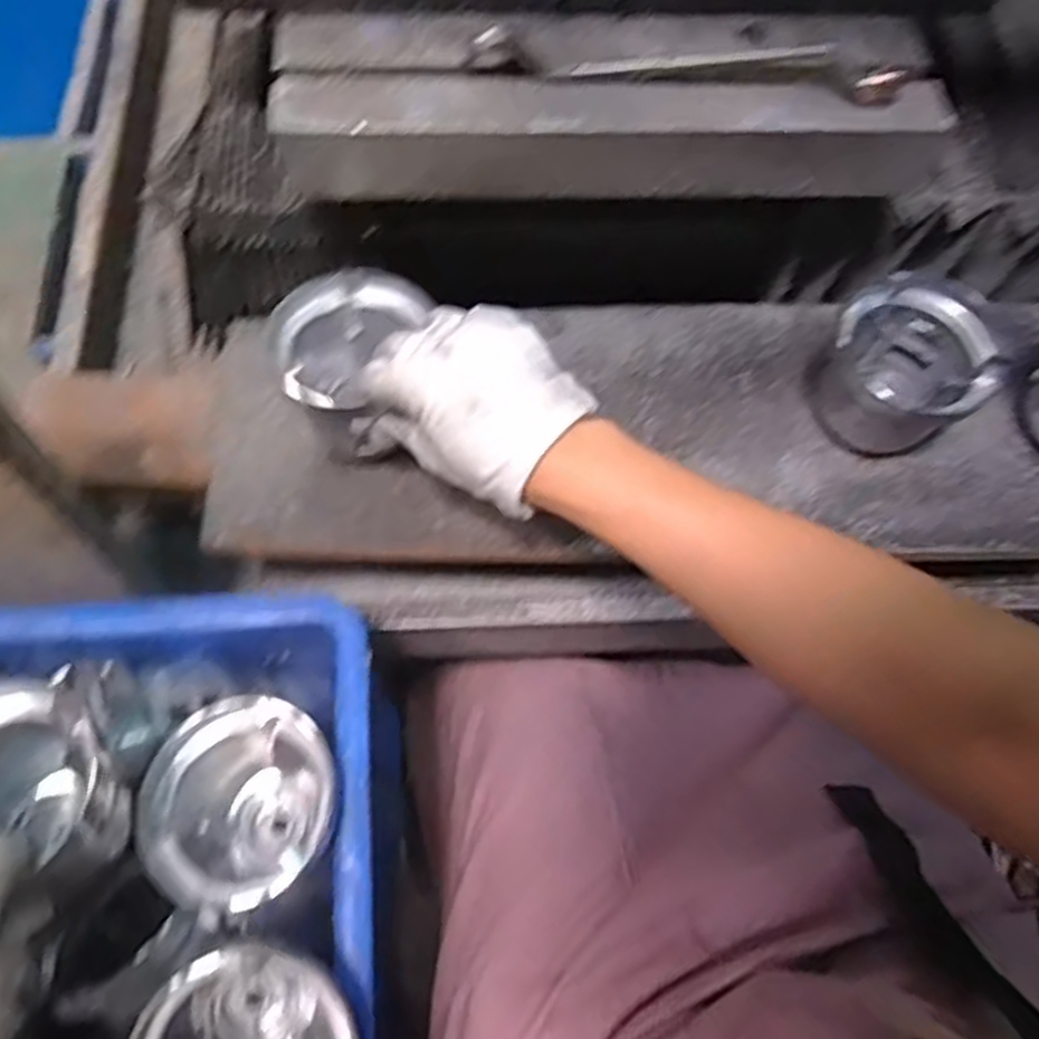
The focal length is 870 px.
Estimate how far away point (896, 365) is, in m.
0.487
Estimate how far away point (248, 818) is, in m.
0.411
